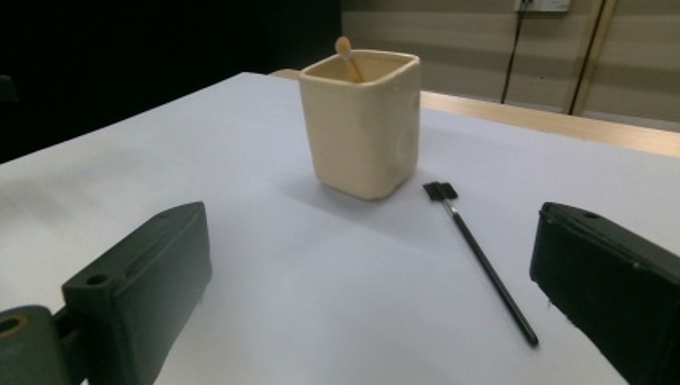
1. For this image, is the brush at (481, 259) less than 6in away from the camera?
no
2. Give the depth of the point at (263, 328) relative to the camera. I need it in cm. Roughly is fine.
23cm
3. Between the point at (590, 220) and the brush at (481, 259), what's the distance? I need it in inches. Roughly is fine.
7in
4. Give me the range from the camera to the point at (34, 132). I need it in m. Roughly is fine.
0.87m
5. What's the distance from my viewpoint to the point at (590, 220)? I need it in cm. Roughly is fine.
8cm
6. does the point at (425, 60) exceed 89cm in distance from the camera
yes
